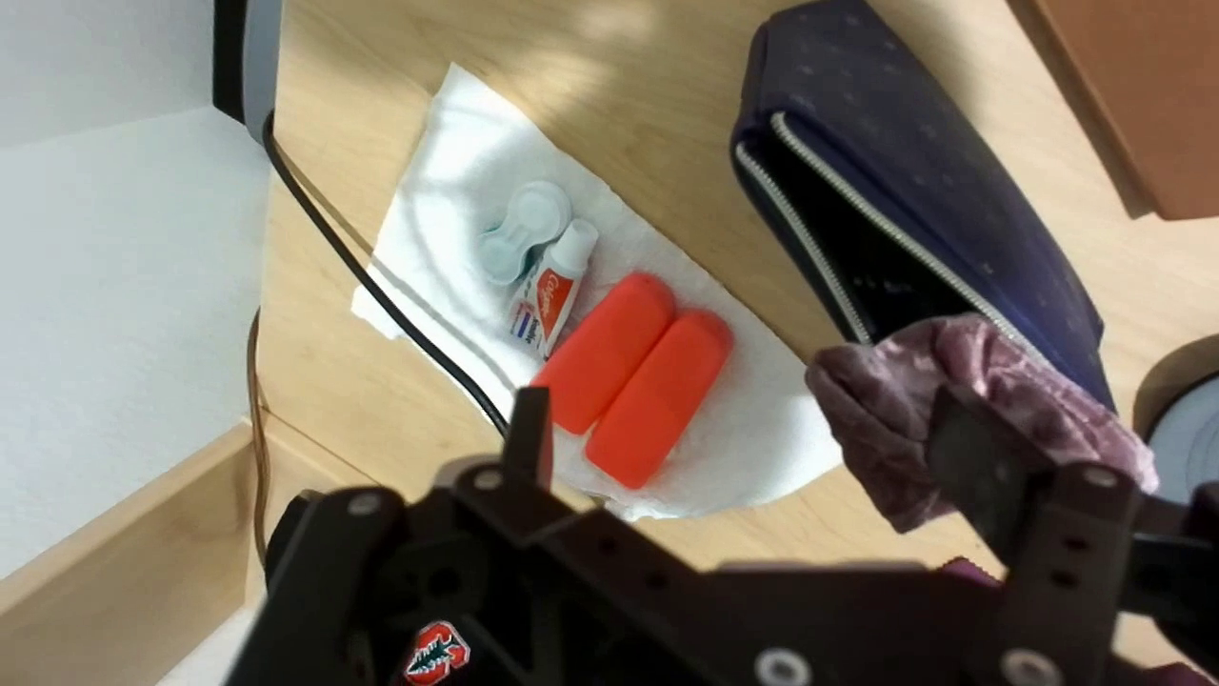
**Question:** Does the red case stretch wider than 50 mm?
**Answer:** No.

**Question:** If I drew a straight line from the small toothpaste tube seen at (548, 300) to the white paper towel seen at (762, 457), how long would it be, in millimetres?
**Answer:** Around 142 mm.

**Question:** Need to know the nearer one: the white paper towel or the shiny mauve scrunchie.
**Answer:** The shiny mauve scrunchie.

